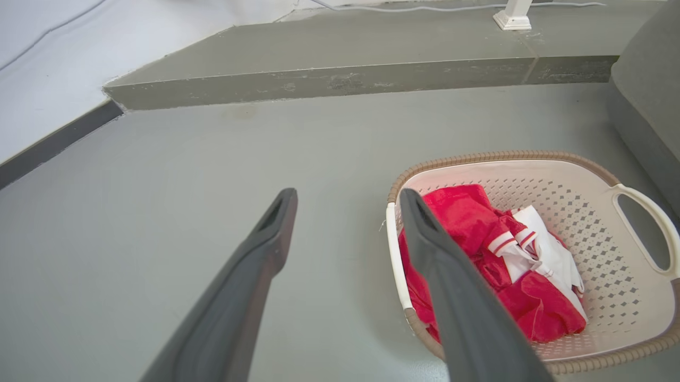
**Question:** the spot at (211, 69) or the basket at (600, 213) nearer to camera
**Answer:** the basket at (600, 213)

**Question:** Is the spot at (423, 112) more in the foreground than the spot at (561, 334)?
**Answer:** no

**Question:** How far away from the viewer does the spot at (444, 90) sit?
**Answer:** 626 mm

**Question:** Say the depth of the spot at (284, 101).
**Answer:** 646 mm

